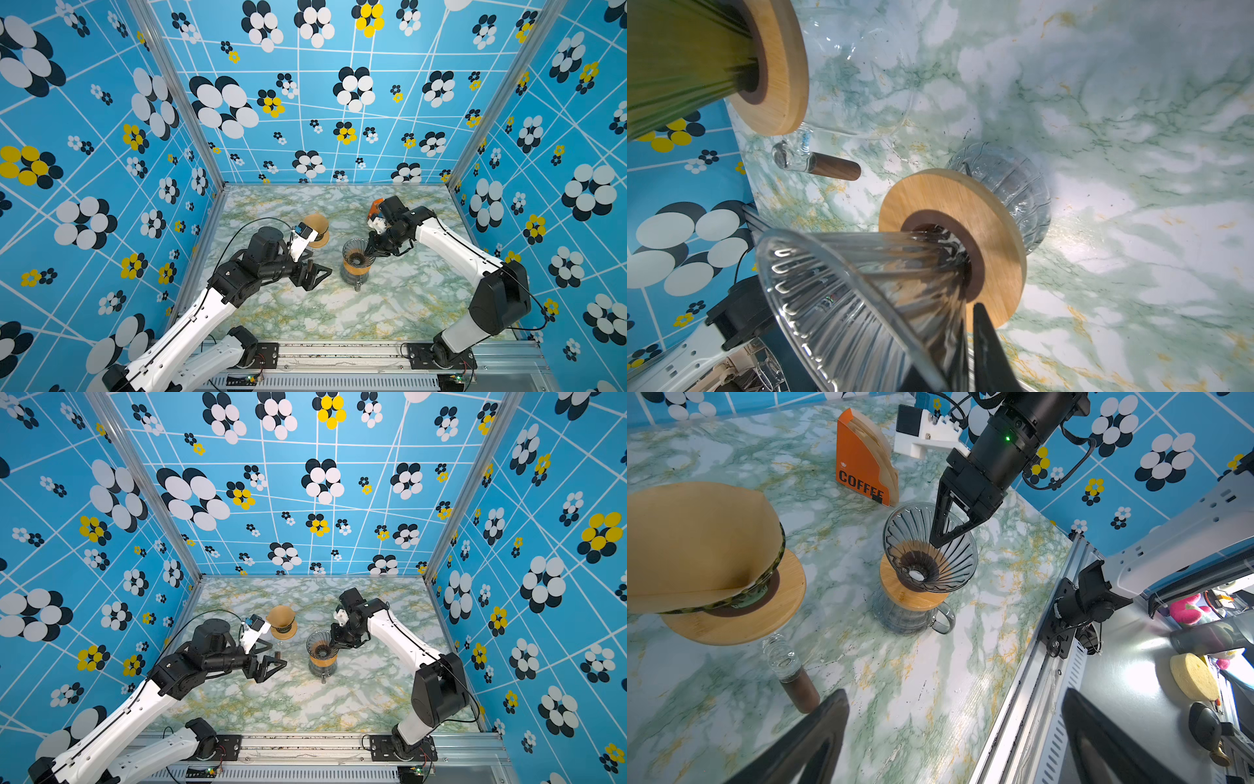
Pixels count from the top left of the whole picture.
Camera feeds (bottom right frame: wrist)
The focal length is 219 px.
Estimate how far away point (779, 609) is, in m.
0.20
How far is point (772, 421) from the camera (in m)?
0.45
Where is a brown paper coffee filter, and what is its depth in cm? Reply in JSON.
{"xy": [694, 537], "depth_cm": 17.1}
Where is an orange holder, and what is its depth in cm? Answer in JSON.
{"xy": [858, 459], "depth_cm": 39.8}
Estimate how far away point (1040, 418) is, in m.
0.20
